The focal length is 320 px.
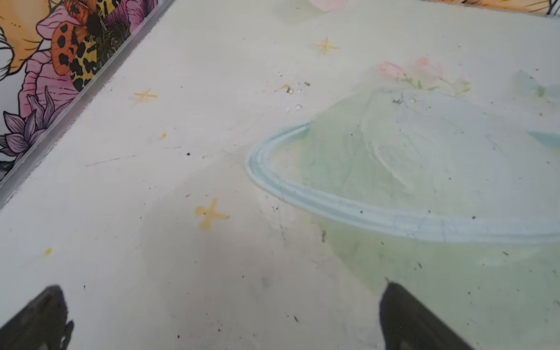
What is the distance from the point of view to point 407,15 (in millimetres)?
387

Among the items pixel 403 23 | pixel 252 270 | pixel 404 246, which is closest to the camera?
pixel 252 270

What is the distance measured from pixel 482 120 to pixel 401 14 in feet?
0.53

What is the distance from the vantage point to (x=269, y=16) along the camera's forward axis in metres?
0.37

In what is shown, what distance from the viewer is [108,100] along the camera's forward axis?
278 mm

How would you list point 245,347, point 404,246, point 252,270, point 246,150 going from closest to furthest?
point 245,347, point 252,270, point 404,246, point 246,150

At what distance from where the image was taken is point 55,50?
0.29m

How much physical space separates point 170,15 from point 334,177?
0.901 ft

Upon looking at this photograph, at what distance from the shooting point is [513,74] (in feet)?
1.11

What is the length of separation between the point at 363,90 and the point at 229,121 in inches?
5.19

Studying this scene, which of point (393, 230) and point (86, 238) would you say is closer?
point (86, 238)

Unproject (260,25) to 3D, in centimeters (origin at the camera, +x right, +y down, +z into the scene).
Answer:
(-2.4, -16.5, 36.0)

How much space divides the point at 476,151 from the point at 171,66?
0.28 m

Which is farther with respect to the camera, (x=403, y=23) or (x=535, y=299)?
(x=403, y=23)

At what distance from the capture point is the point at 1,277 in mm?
192

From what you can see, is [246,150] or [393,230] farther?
[246,150]

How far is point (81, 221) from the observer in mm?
217

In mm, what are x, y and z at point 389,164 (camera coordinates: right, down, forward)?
(82, -10, 269)

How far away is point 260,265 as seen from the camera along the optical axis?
21.7cm

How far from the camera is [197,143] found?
0.26 metres

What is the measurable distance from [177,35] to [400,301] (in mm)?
335

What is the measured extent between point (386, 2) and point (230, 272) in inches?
14.17

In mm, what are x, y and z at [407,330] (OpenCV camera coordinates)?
(32, 37, 97)
